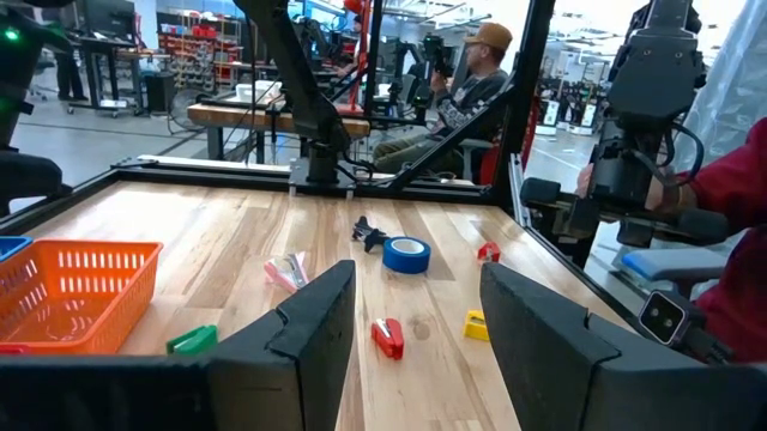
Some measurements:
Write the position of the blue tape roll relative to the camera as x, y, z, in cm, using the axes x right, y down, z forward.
(2.6, 4.3, 52.5)
